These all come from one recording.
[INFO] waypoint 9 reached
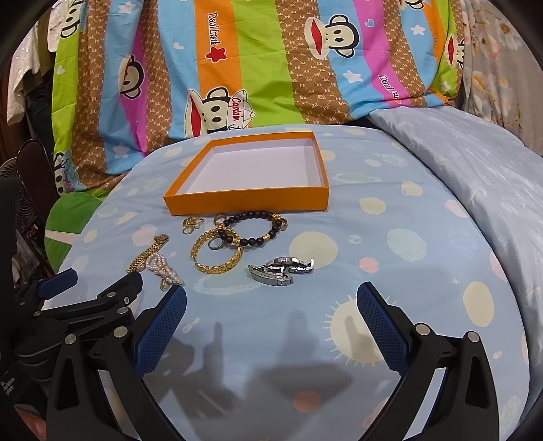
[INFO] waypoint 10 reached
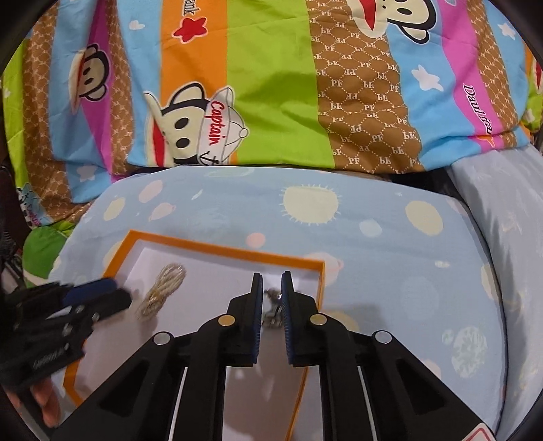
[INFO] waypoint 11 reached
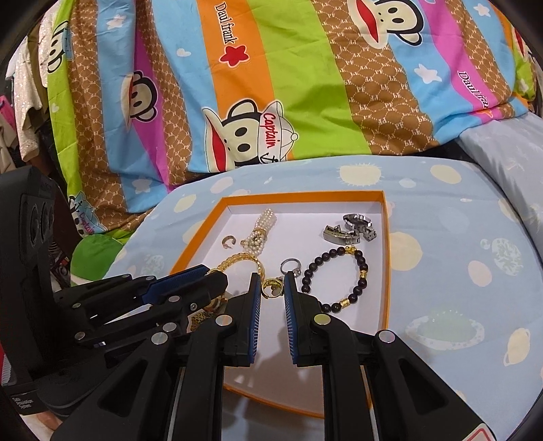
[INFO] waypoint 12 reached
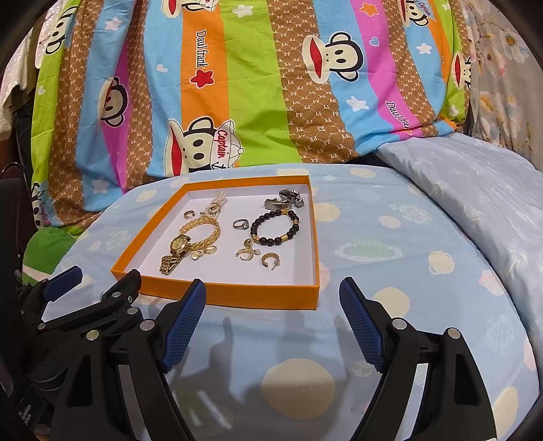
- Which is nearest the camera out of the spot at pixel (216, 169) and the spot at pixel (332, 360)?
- the spot at pixel (332, 360)
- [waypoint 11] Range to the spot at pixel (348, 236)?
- 19.5 cm
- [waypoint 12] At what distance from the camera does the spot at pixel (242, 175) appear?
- 40.4 cm
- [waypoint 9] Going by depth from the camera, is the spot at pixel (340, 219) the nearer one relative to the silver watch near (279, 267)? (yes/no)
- no
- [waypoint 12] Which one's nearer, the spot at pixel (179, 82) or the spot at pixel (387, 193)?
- the spot at pixel (387, 193)
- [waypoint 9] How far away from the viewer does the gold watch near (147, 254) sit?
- 22.4 cm
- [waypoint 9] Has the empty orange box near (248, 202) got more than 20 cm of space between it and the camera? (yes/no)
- yes
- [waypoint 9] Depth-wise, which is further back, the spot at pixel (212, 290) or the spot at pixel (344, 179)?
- the spot at pixel (344, 179)
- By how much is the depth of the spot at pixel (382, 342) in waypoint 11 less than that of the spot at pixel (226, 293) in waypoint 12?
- 9.2 cm
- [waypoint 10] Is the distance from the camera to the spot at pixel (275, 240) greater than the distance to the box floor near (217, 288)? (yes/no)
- yes
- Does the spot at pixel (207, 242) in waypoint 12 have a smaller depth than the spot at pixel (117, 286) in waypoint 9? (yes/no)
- no
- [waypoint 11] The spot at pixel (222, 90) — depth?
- 38.9 cm
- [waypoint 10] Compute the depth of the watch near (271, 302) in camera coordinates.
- 15.3 cm
